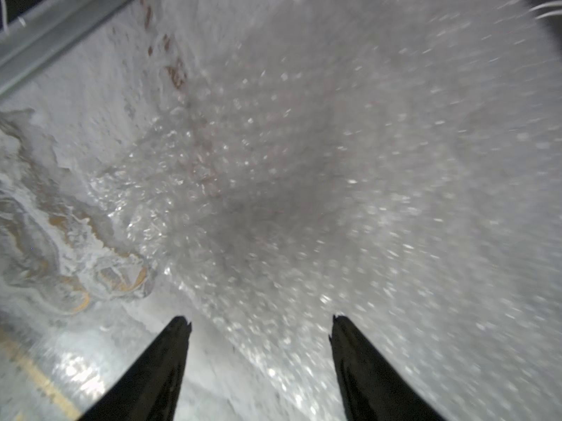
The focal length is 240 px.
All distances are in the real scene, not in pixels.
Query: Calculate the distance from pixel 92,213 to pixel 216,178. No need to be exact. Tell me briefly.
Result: Just about 6 cm.
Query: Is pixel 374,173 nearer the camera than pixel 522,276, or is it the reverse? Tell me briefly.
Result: Going with pixel 374,173.
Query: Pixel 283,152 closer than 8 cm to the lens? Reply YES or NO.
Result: NO
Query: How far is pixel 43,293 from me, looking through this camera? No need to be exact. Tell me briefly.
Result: 10 cm.
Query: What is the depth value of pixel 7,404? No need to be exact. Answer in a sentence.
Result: I'd say 10 cm.
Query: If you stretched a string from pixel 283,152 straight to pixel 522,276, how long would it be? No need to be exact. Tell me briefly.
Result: 19 cm or so.
